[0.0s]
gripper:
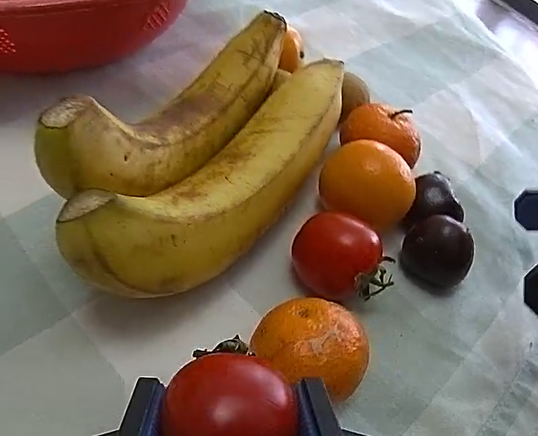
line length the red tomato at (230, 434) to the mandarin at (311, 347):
5.2 cm.
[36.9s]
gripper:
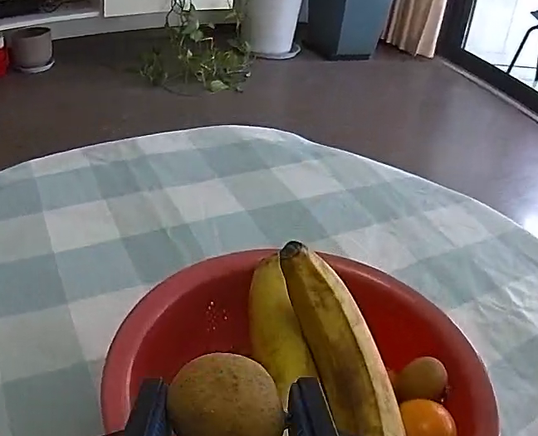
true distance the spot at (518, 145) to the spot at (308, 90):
87.3 cm.
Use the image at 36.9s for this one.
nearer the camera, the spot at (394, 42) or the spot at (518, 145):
The spot at (518, 145).
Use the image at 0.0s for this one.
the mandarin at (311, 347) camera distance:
14.5 cm.
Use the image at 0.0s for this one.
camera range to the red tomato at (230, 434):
9.7 cm.
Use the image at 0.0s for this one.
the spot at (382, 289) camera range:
18.6 cm.
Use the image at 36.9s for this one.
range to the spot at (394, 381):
25.9 cm.
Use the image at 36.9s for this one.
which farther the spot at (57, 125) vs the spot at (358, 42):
The spot at (358, 42).
